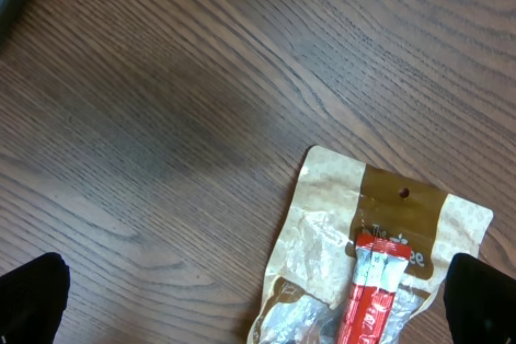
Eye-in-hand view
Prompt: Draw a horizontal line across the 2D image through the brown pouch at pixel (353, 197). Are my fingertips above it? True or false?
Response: false

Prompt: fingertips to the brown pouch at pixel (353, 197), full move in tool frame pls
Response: right: 7.2 centimetres; down: 6.8 centimetres; forward: 13.7 centimetres

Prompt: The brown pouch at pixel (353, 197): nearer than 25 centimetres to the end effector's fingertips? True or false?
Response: true

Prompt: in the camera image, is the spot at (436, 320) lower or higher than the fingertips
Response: lower

